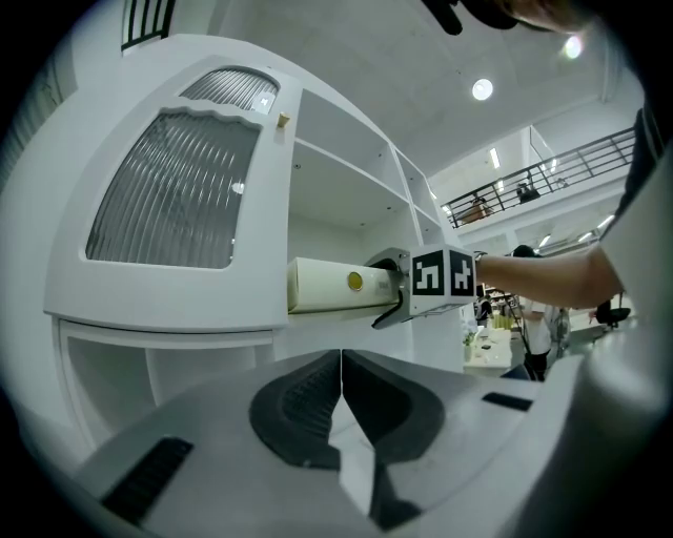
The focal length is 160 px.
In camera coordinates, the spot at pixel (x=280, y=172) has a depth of 19.8 cm.
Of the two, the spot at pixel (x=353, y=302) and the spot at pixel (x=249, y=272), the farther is the spot at pixel (x=353, y=302).
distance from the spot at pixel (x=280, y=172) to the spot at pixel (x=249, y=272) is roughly 14.9 cm
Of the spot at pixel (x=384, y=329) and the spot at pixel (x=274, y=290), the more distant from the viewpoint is the spot at pixel (x=384, y=329).
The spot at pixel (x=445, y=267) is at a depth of 15.6 cm.
